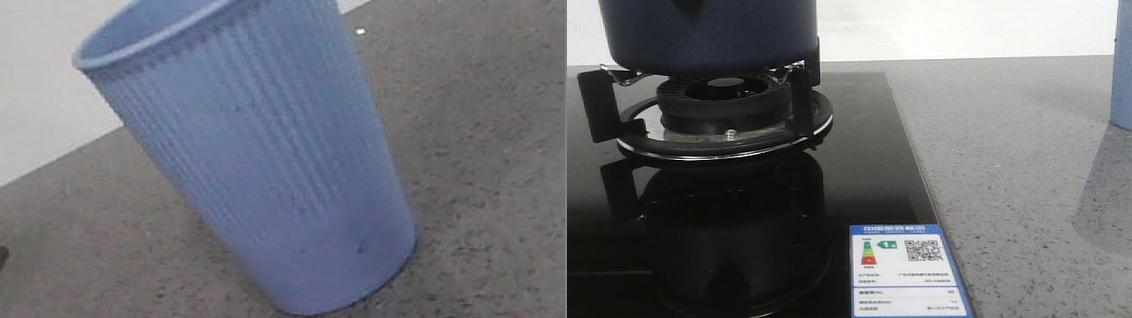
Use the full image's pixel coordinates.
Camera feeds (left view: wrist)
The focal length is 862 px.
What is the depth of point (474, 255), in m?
0.262
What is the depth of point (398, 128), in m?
0.370
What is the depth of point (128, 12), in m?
0.289
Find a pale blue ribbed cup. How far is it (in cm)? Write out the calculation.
Pixel: (255, 118)
Endpoints: (173, 184), (368, 86)
Apparent size = √((368 − 173)² + (184 − 86)²) = 218 px
Actual size ≈ 6.5 cm
Depth = focal length × actual size / apparent size = 862 × 6.5 / 218 = 25.7 cm
